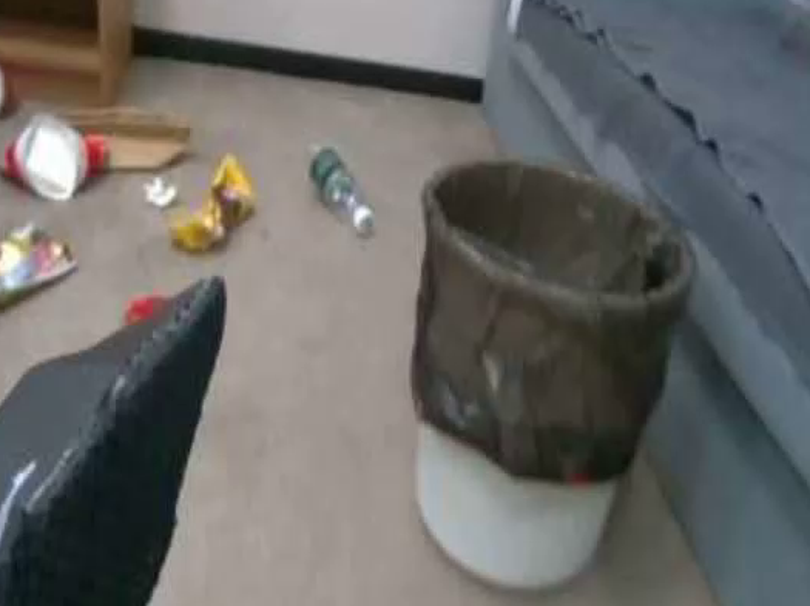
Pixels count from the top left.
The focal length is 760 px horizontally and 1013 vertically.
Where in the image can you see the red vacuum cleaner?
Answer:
There isn't a red vacuum cleaner in this view.
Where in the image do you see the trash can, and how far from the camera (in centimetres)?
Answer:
column 542, row 350, 61 centimetres
